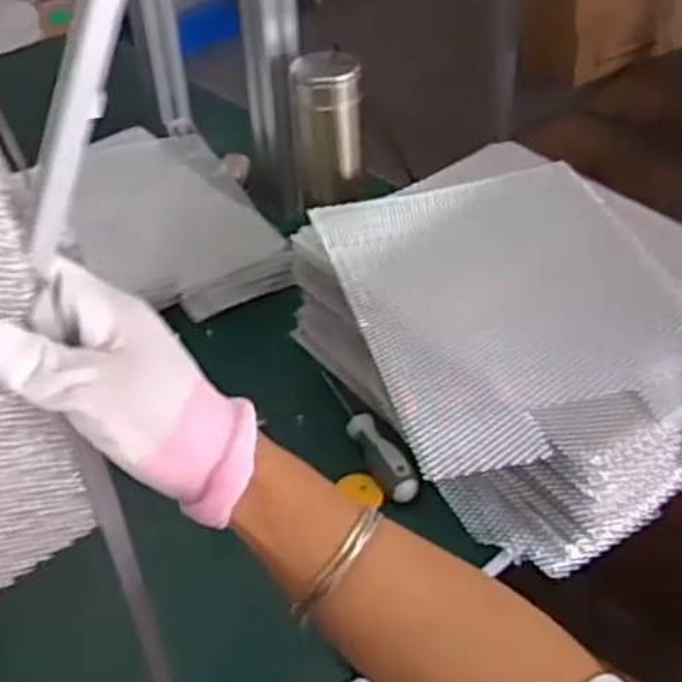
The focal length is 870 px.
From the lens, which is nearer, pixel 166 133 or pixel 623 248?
pixel 623 248

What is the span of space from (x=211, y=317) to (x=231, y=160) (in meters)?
0.269

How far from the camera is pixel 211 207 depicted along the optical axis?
88.1 cm

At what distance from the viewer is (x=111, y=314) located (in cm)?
35.2

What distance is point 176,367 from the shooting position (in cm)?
36.6

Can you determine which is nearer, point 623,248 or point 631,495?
point 631,495

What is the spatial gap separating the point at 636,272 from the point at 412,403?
0.781 feet

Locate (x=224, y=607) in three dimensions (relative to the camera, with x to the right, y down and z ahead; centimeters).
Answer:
(-8.0, 18.2, 61.0)

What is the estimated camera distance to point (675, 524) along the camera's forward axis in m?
0.821

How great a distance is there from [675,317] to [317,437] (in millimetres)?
293

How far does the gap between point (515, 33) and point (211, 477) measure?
1865 mm

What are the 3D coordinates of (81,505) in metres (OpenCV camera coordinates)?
(-0.121, 0.076, 0.408)

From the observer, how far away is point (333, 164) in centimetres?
87.1

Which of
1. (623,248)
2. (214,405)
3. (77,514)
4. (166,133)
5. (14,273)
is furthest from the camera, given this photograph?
(166,133)

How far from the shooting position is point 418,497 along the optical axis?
658 millimetres

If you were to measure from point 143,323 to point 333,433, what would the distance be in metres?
0.381

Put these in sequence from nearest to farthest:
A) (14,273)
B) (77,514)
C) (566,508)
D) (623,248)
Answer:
(14,273) < (77,514) < (566,508) < (623,248)

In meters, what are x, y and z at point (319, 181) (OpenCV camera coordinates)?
(-0.023, -0.166, 0.902)

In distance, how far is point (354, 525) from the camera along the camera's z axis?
38.5 centimetres

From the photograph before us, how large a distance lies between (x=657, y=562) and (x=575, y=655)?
0.521m

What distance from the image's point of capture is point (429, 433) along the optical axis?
563 millimetres

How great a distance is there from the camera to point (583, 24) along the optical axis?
272.1 cm

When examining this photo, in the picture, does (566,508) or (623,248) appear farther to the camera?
(623,248)
